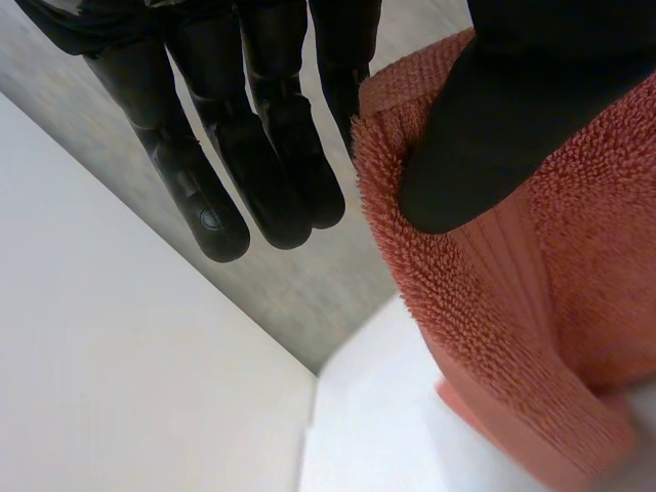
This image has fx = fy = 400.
Pixel (x=338, y=282) lies at roughly 687 mm from the camera.
From the lens, pixel (x=148, y=360) is about 460 mm away.
The distance between the lens and pixel (x=397, y=375) is 467 mm.
The z-distance from the camera to pixel (x=52, y=336) is 398 mm.
